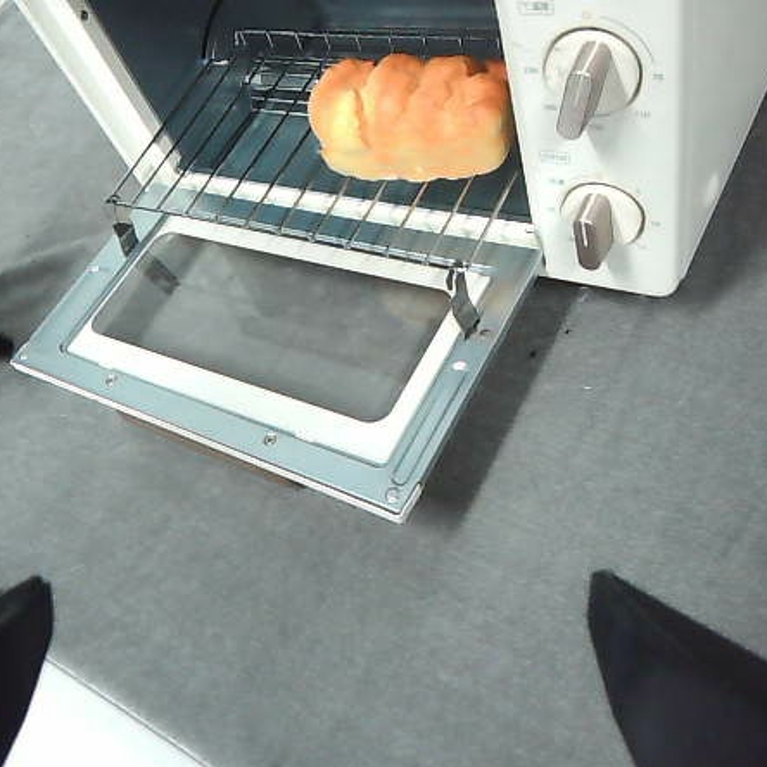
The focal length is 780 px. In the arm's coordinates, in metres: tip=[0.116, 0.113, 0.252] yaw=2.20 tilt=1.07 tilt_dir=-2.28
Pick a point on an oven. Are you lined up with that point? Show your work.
Oven: pixel (721, 104)
Spot straight below the gripper: below the picture
Offset right in the picture ~ 0.131 m
Offset up in the picture ~ 0.257 m
Picture right, in the arm's axes = (cos(yaw), sin(yaw)) = (cos(2.20), sin(2.20)) = (-0.589, 0.808)
Picture up, in the arm's axes = (-sin(yaw), cos(yaw)) = (-0.808, -0.589)
Move = offset right * picture right + offset up * picture up = 0.131 * (-0.589, 0.808) + 0.257 * (-0.808, -0.589) = (-0.285, -0.046) m
Target = tip + move = (0.116, 0.113) + (-0.285, -0.046) = (-0.169, 0.067) m
Length of the move = sqrt((-0.285)**2 + (-0.046)**2) = 0.289 m
Lined up (within 0.02 m)? 0.289 >= 0.02, so no
